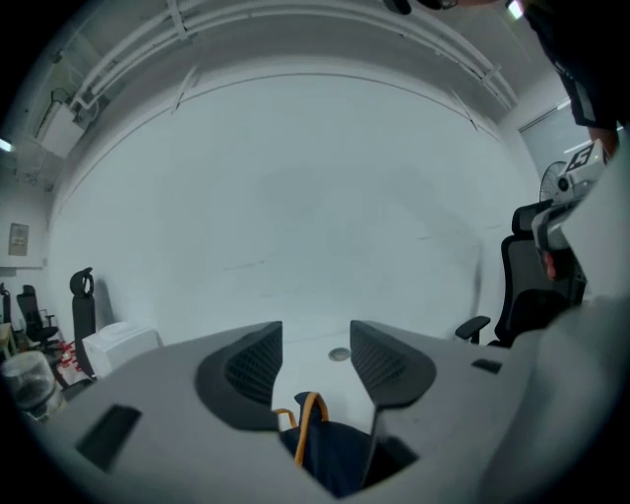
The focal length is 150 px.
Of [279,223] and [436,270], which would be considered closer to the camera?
[279,223]

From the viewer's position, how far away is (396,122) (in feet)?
1.949

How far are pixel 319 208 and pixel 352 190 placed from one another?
6.10 inches

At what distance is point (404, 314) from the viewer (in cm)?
54.9

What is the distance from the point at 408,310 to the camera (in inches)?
21.73

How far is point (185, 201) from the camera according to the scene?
0.480 meters

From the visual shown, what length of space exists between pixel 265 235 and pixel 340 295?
34.8 cm

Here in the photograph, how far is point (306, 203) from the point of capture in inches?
20.86

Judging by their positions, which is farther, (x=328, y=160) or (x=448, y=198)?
(x=448, y=198)

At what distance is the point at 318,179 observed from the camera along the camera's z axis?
53.7 cm

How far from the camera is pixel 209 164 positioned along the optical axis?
1.623 feet

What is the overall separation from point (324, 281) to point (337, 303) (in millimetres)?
98

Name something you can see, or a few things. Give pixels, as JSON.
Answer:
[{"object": "backpack", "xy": [334, 458]}]

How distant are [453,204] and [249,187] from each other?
988 millimetres

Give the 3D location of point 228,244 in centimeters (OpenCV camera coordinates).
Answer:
(-32.5, -2.5, 49.6)

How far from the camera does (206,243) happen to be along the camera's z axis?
1.594 feet

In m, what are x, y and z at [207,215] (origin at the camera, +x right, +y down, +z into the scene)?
(-0.429, -0.142, 0.490)
